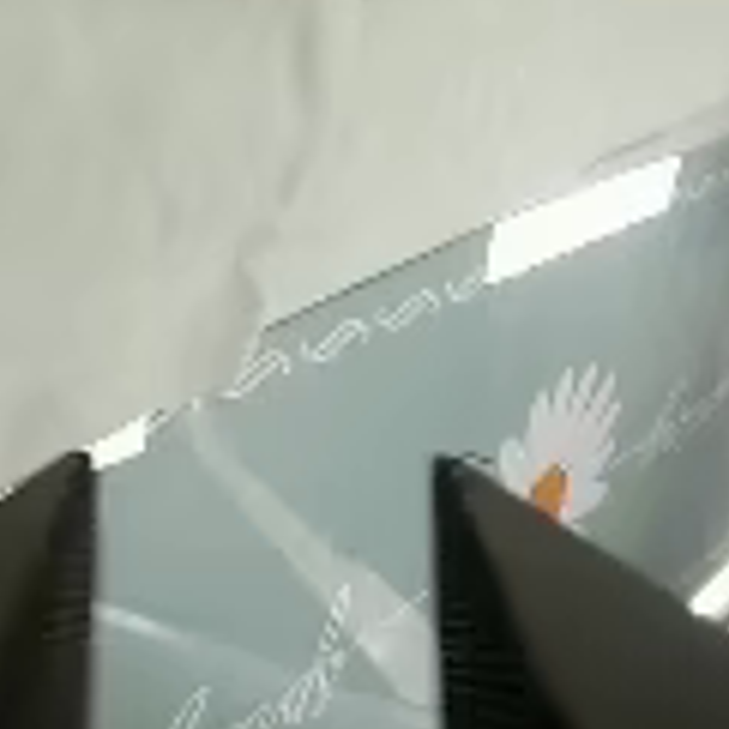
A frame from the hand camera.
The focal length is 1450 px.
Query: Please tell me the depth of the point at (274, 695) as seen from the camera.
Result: I'd say 42.0 centimetres.
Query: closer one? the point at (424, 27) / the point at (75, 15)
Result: The point at (75, 15), I think.
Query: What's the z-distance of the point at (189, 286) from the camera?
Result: About 31.7 centimetres.
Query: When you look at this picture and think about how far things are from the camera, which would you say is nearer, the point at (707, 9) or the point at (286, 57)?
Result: It looks like the point at (286, 57) is nearer.
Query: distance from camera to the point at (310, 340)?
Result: Depth: 37.0 centimetres.
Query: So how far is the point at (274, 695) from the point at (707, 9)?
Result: I'd say 26.7 centimetres.
